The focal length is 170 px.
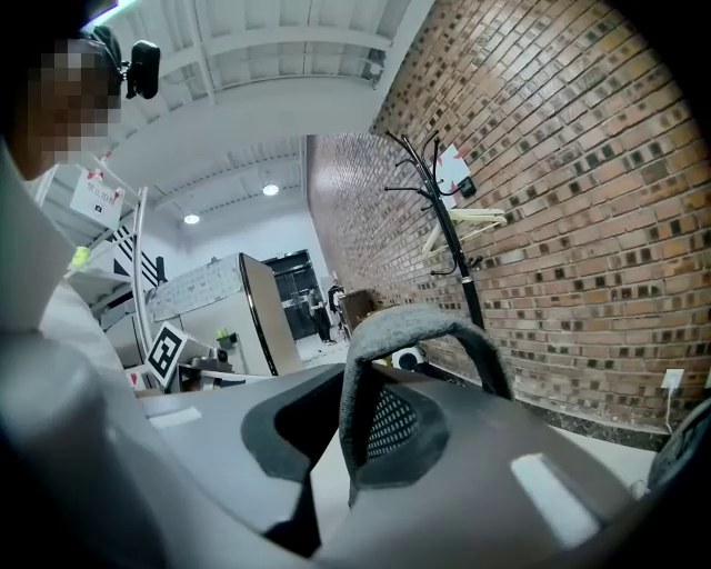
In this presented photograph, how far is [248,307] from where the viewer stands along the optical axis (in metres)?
1.499

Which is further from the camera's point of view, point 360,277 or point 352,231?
point 360,277

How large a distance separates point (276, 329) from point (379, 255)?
1.559 metres

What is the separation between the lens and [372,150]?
1424mm

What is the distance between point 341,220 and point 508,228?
9.159 feet

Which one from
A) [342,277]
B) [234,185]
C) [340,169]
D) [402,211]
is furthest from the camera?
[234,185]

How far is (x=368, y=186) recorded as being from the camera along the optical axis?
175.0 centimetres

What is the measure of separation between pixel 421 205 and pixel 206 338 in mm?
2356

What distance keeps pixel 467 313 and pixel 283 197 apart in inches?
292.87

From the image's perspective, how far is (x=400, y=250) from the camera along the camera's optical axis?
1.584 m

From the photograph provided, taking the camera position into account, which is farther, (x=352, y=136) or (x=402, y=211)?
(x=352, y=136)

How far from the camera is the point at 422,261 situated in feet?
4.339

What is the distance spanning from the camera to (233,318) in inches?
57.21

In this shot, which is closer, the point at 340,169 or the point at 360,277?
the point at 340,169

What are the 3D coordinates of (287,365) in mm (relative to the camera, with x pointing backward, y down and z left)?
(-1806, 990, 816)

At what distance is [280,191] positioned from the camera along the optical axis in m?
6.227

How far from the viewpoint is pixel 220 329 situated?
1.406 meters

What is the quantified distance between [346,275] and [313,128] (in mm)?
3037

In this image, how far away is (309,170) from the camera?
4.548m

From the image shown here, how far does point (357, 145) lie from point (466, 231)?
165.2cm

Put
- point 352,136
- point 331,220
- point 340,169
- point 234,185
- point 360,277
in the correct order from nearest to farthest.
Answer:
1. point 352,136
2. point 340,169
3. point 360,277
4. point 331,220
5. point 234,185

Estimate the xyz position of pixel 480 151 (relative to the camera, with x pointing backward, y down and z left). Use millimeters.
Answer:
(-588, -647, -618)

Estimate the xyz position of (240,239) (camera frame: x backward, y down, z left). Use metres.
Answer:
(-5.728, -1.679, 4.505)
